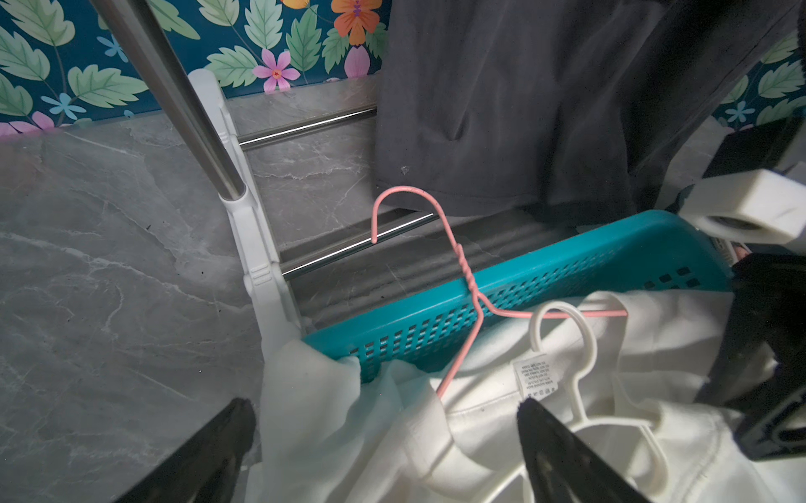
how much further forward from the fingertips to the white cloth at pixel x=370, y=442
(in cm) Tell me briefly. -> Still 2.9 centimetres.
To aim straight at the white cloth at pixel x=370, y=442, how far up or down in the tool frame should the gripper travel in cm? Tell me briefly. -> Target offset 6.5 centimetres down.
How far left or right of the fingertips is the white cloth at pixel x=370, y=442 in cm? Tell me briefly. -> Estimate: 1.0 centimetres to the left.
